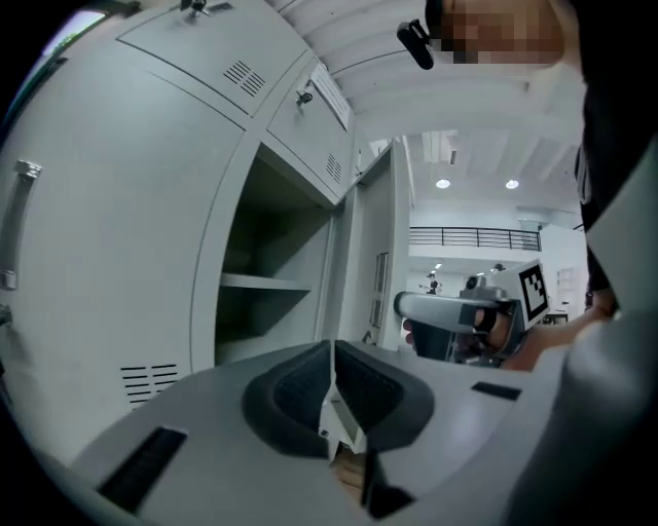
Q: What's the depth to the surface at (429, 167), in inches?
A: around 167.9 in
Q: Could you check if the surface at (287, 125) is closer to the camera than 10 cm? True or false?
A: false
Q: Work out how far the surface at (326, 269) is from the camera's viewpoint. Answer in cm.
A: around 40.8 cm
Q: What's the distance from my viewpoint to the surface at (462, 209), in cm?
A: around 472.6 cm
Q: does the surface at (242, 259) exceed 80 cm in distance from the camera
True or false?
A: false
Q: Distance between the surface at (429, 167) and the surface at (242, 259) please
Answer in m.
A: around 6.168 m
